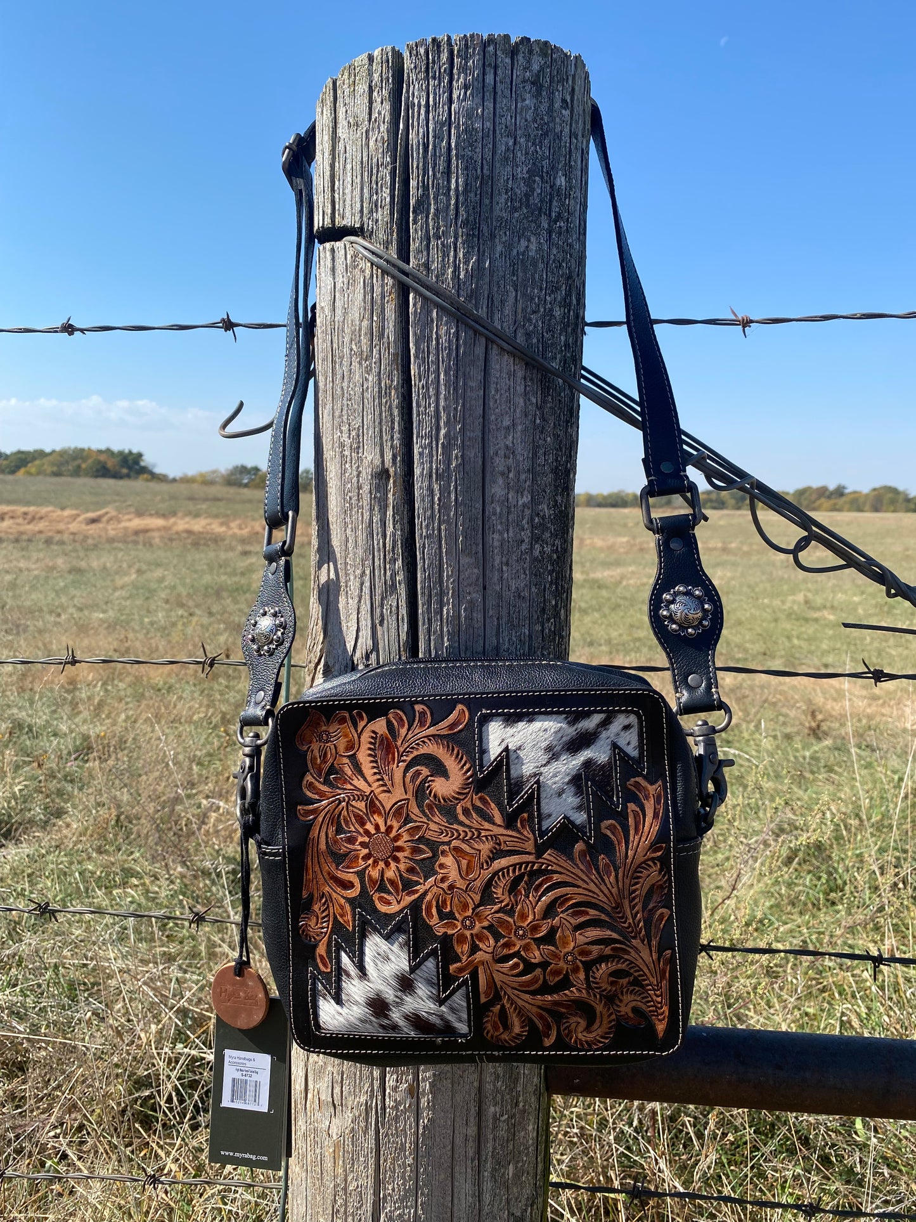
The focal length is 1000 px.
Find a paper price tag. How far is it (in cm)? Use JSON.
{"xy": [250, 1092], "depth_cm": 70.7}
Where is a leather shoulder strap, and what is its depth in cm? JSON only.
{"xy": [293, 347], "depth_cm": 65.2}
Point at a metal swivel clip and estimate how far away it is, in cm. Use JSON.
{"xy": [710, 770], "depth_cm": 56.5}
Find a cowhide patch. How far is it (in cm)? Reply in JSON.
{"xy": [390, 995], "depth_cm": 56.1}
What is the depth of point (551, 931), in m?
0.55
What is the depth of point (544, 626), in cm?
65.2
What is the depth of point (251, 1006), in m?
0.69
